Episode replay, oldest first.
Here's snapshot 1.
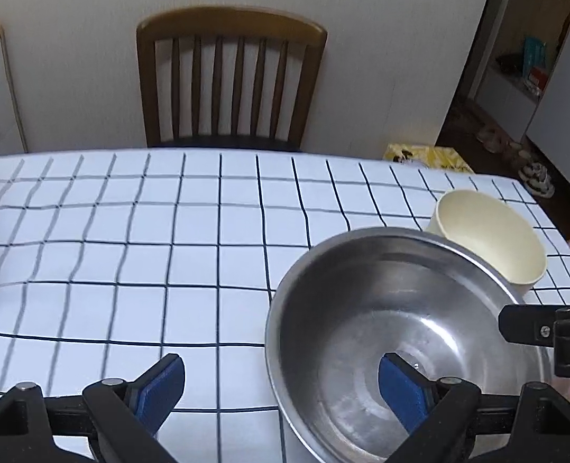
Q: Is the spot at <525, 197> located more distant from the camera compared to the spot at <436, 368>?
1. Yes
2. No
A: 1. Yes
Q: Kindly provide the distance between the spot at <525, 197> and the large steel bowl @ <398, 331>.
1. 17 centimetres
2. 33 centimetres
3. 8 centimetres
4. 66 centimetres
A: 2. 33 centimetres
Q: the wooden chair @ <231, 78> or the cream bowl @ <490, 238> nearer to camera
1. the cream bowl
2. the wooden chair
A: 1. the cream bowl
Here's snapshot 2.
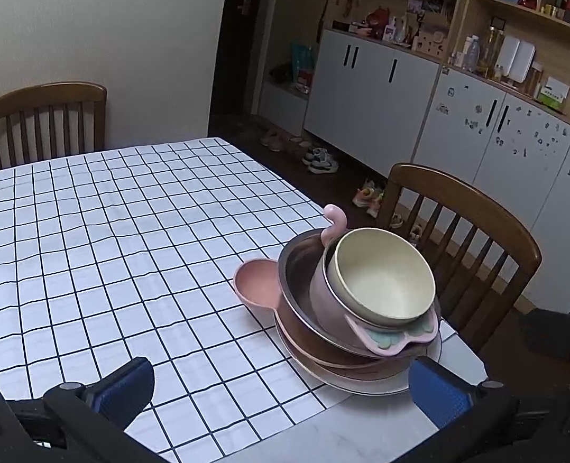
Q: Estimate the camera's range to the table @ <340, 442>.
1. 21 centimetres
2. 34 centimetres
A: 2. 34 centimetres
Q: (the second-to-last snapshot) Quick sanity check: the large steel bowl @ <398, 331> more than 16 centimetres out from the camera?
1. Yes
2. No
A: 1. Yes
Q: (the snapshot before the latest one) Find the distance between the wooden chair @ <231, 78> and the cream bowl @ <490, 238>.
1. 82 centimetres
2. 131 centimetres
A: 1. 82 centimetres
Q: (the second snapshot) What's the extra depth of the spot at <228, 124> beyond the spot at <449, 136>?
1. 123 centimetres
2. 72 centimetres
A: 1. 123 centimetres
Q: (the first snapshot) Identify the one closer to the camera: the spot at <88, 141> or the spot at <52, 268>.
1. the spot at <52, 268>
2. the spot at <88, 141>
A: 1. the spot at <52, 268>
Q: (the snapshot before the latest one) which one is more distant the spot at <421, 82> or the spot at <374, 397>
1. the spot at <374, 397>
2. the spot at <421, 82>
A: 2. the spot at <421, 82>
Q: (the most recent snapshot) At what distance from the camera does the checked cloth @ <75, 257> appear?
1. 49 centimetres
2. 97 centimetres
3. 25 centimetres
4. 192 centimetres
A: 1. 49 centimetres
